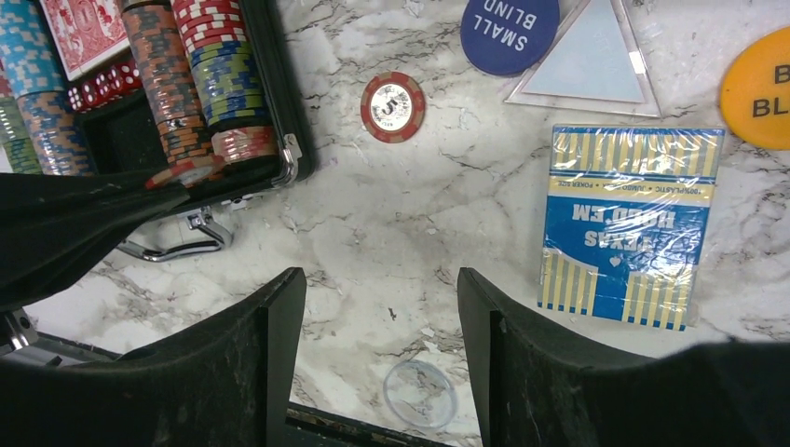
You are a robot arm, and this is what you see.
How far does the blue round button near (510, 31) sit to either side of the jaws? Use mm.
Should be 60 mm right.

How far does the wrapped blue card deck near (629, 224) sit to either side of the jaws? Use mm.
Should be 109 mm right.

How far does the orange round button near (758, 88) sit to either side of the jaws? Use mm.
Should be 154 mm right.

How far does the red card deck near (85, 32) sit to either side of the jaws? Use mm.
Should be 219 mm left.

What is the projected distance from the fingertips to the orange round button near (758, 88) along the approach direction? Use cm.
6.7 cm.

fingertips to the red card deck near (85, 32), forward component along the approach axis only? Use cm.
It's 21.1 cm.

